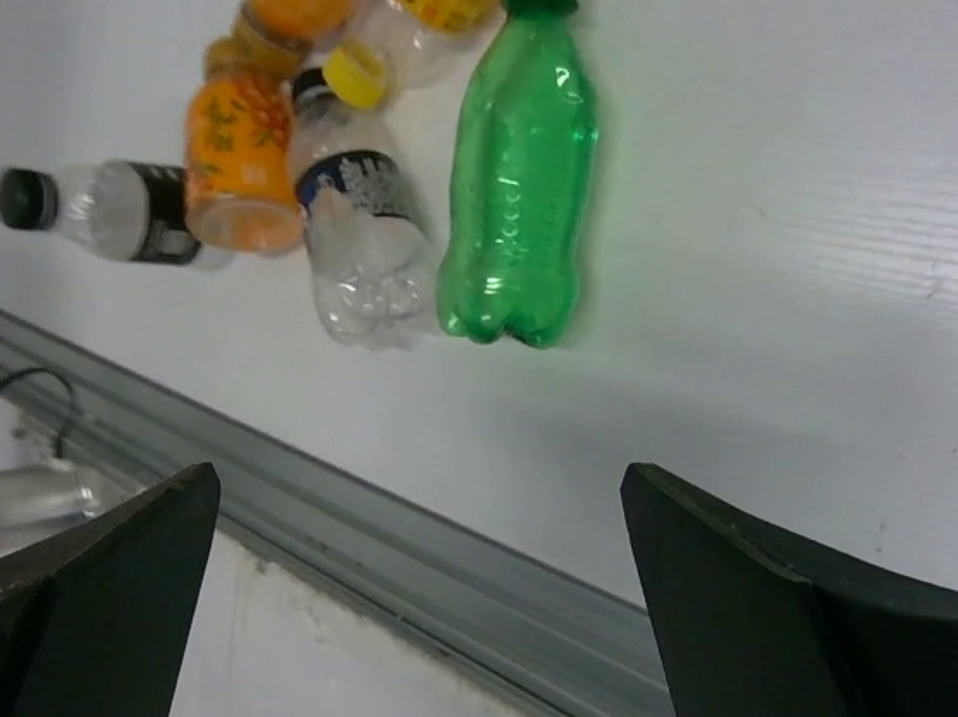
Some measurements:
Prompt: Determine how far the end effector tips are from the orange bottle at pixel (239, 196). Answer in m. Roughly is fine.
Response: roughly 0.25 m

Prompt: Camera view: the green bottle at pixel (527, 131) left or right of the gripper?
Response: Right for the green bottle at pixel (527, 131).

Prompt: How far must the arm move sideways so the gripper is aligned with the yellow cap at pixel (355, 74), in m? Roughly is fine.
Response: For the yellow cap at pixel (355, 74): 0.03 m left.

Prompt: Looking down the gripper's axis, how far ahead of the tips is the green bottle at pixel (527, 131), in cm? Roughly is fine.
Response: Something like 17 cm.

